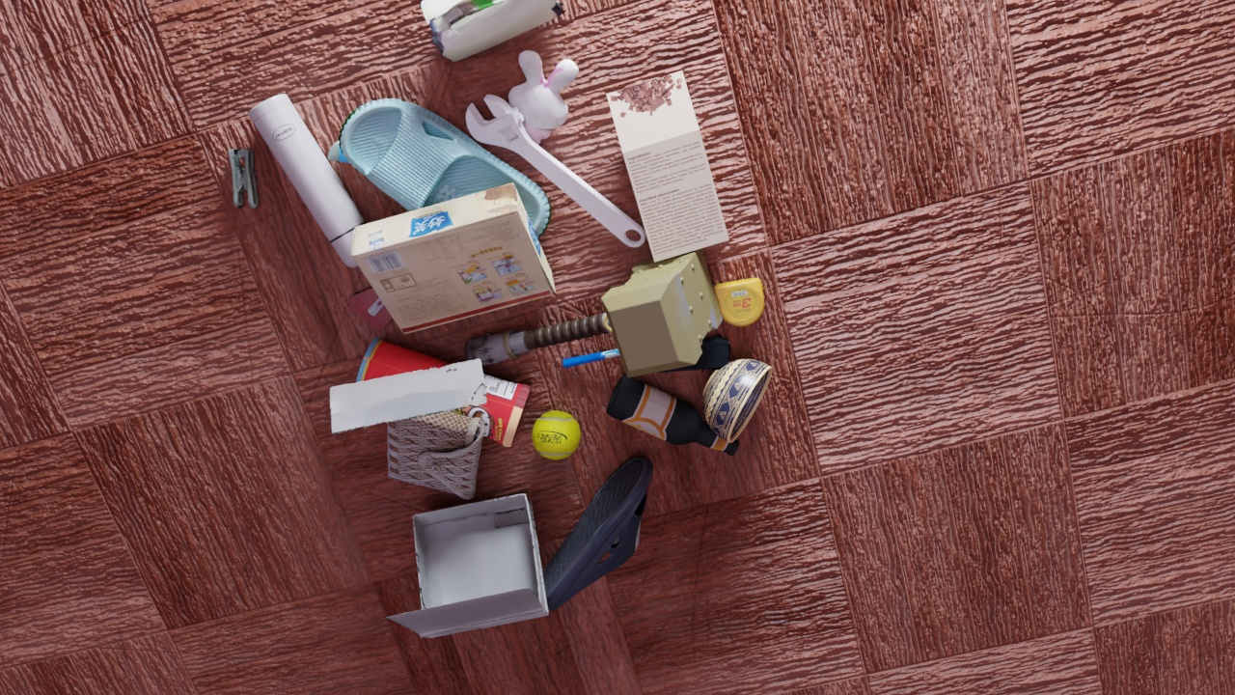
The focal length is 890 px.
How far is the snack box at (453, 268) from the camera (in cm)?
109.7
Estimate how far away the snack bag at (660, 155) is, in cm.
108.5
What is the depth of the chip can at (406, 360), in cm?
116.9
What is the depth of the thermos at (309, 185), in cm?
111.1
